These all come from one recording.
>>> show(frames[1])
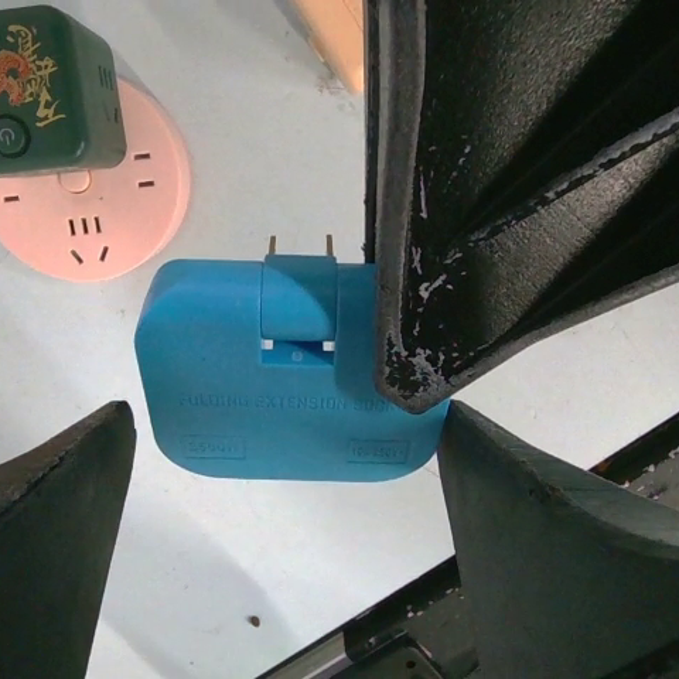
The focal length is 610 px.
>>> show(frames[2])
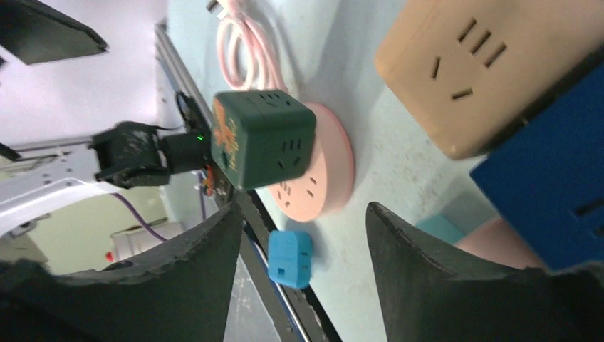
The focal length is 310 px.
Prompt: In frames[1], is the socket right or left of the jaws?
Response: left

